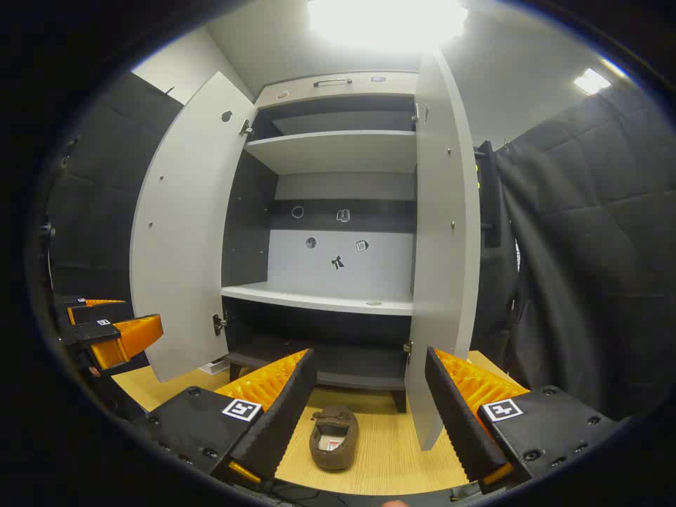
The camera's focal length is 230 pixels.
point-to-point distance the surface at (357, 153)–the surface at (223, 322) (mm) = 621
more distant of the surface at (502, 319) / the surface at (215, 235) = surface at (502, 319)
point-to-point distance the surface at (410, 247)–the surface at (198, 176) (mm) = 632
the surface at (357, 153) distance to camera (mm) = 584
